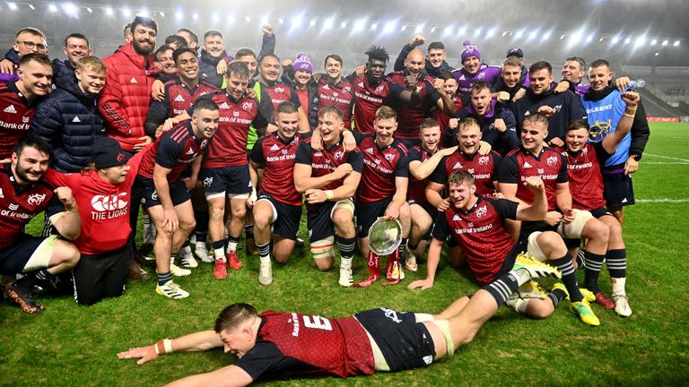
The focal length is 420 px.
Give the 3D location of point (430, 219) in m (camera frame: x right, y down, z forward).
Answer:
(1.12, 0.35, 5.52)

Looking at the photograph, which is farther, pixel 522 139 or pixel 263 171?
pixel 263 171

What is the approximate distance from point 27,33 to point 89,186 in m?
2.52

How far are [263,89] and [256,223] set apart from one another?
211cm

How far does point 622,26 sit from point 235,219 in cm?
6161

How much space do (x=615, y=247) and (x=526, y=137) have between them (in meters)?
1.51

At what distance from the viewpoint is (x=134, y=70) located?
5.25 meters

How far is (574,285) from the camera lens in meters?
4.24

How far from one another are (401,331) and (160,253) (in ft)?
9.25

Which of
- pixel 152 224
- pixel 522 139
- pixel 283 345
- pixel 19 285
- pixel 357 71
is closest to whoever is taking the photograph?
pixel 283 345

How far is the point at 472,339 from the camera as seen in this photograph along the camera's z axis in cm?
360

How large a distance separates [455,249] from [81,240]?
14.2 ft

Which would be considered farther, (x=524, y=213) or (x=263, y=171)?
(x=263, y=171)

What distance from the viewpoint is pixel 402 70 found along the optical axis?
779 centimetres

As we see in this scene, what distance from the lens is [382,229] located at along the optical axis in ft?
16.3

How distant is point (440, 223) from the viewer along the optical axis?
15.7 feet

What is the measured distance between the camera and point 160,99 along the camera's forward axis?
17.5 feet

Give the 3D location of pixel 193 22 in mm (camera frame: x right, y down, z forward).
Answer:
(-15033, -16996, 42000)

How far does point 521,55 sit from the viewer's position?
6965 mm

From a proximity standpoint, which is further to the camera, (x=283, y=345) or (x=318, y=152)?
(x=318, y=152)

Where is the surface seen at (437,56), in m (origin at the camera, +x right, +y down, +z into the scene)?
(1.54, -2.27, 7.02)

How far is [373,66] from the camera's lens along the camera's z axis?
6.67 m

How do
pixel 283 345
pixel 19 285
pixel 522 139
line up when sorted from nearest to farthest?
pixel 283 345, pixel 19 285, pixel 522 139
